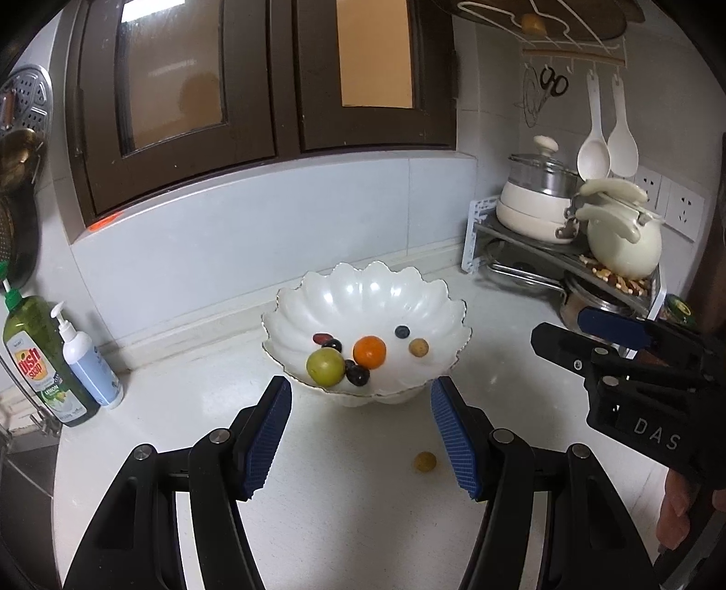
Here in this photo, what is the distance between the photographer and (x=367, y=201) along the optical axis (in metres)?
0.474

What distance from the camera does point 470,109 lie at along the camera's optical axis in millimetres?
492

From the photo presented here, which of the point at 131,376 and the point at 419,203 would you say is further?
the point at 419,203

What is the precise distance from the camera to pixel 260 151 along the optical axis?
40.7 centimetres

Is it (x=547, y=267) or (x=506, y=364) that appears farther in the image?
(x=547, y=267)

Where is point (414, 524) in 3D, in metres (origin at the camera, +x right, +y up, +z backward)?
(0.052, -0.222, -0.206)

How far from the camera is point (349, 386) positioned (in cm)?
34.7

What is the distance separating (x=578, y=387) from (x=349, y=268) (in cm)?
43.3

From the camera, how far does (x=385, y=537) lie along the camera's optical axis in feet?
0.643

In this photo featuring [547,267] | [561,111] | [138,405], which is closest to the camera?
[138,405]

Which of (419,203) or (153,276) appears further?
(419,203)

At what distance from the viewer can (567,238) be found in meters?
0.406

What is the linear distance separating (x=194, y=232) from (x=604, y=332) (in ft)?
1.568

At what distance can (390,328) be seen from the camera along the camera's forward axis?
44.6cm

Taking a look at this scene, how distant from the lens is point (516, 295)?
1.735 ft

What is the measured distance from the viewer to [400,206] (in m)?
0.510

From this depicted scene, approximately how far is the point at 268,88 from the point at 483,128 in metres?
0.439

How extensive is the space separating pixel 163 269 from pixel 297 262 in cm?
22.6

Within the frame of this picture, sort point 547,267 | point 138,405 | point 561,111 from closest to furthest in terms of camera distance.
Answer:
point 138,405 < point 561,111 < point 547,267

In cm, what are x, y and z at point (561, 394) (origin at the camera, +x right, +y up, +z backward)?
(28.8, -14.0, -31.6)

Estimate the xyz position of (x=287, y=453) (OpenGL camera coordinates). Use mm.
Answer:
(-87, -180, -279)

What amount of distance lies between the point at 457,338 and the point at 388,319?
13.7 centimetres

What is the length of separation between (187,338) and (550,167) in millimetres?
684
